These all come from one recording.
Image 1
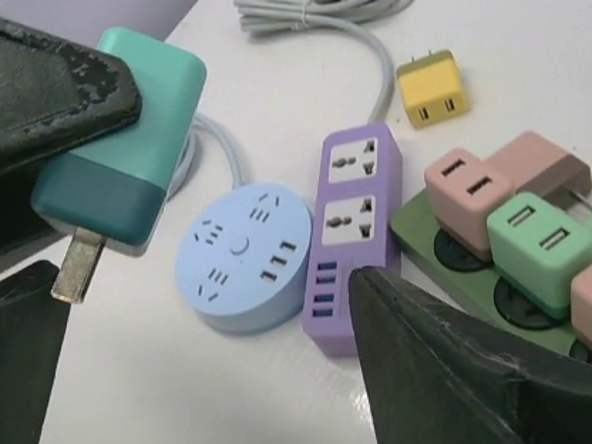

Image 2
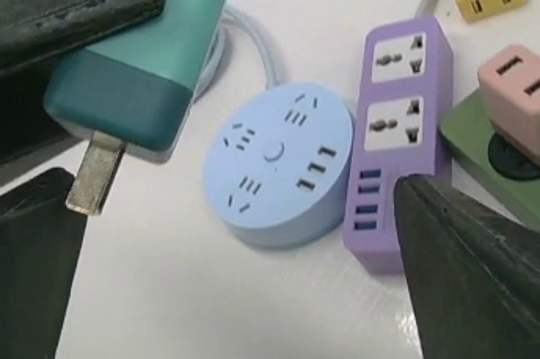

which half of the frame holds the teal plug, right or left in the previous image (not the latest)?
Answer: left
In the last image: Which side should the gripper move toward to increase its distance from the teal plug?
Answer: right
